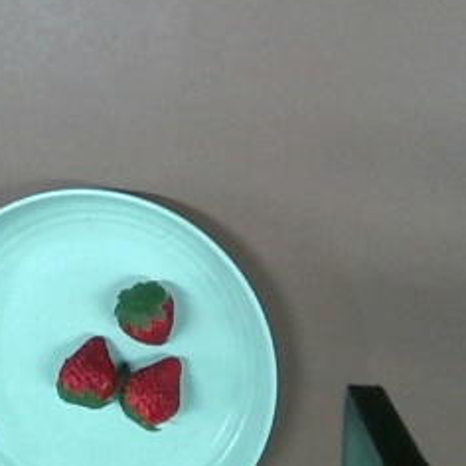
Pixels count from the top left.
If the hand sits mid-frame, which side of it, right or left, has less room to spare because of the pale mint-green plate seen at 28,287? left
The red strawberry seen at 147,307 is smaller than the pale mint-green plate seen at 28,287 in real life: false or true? true
